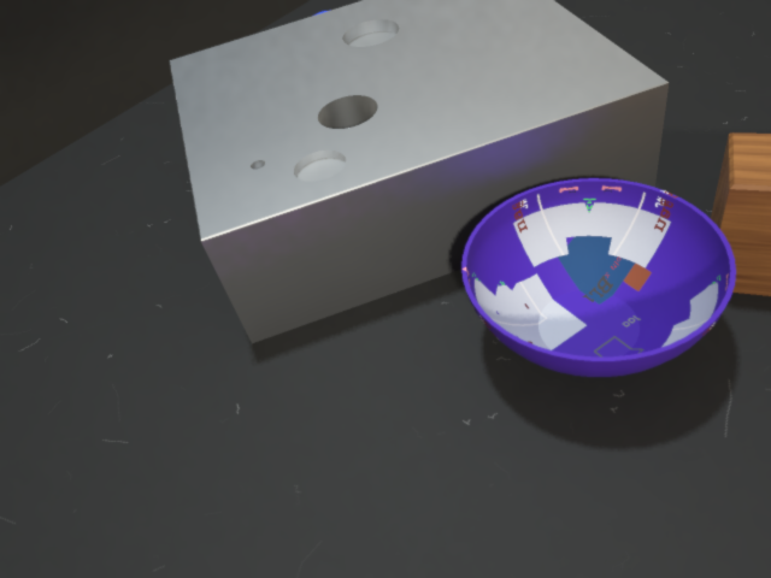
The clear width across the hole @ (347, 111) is 28 millimeters.
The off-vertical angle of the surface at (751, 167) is 90°.
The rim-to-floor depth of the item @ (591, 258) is 38 millimeters.
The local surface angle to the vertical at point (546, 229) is 34°.
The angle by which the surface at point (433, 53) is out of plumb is 90°.
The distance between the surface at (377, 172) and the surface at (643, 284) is 118 millimeters.
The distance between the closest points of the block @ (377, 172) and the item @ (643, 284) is 9 millimeters.
